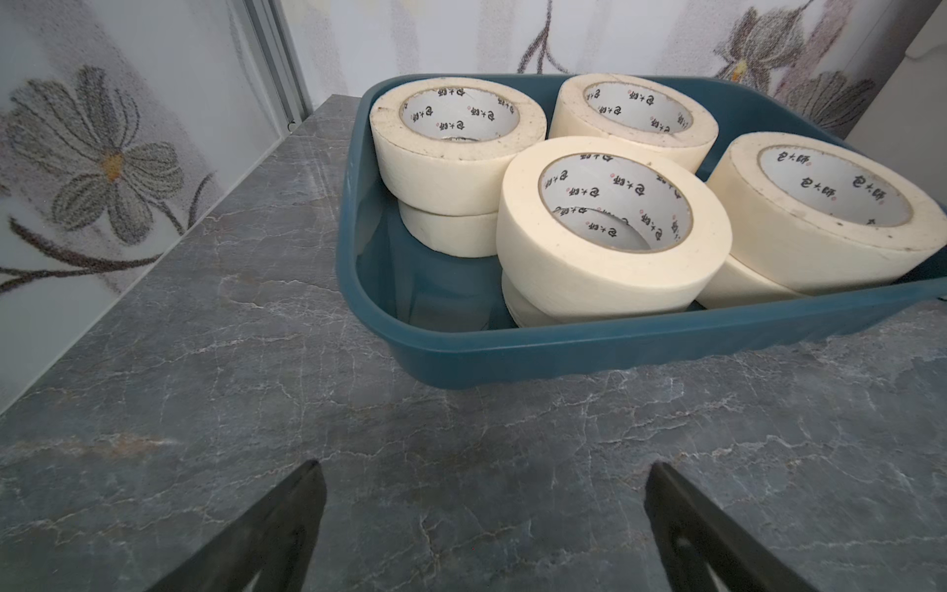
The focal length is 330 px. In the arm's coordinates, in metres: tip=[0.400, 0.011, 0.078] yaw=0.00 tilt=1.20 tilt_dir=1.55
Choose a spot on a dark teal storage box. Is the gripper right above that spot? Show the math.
Dark teal storage box: pixel (425, 297)
Spot straight below the gripper: (471, 525)
Offset right in the picture ≈ -0.033 m
Offset up in the picture ≈ 0.122 m
Picture right, in the arm's axes = (cos(yaw), sin(yaw)) = (cos(0.00), sin(0.00)) = (1.000, 0.000)
Picture up, in the arm's axes = (-sin(yaw), cos(yaw)) = (0.000, 1.000)
Move = offset right × picture right + offset up × picture up = -0.033 × (1.000, 0.000) + 0.122 × (0.000, 1.000) = (-0.033, 0.122) m
Goal = tip + move = (0.400, 0.011) + (-0.033, 0.122) = (0.367, 0.133) m
Length of the move = √((-0.033)² + 0.122²) = 0.126 m
Lined up (within 0.02 m)? 0.126 ≥ 0.02, so no
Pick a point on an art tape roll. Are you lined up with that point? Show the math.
Art tape roll: pixel (452, 128)
Spot straight below the gripper: (471, 525)
Offset right in the picture ≈ -0.021 m
Offset up in the picture ≈ 0.224 m
Picture right, in the arm's axes = (cos(yaw), sin(yaw)) = (cos(0.00), sin(0.00)) = (1.000, 0.000)
Picture up, in the arm's axes = (-sin(yaw), cos(yaw)) = (0.000, 1.000)
Move = offset right × picture right + offset up × picture up = -0.021 × (1.000, 0.000) + 0.224 × (0.000, 1.000) = (-0.021, 0.224) m
Goal = tip + move = (0.400, 0.011) + (-0.021, 0.224) = (0.379, 0.235) m
Length of the move = √((-0.021)² + 0.224²) = 0.225 m
Lined up (within 0.02 m)? 0.225 ≥ 0.02, so no
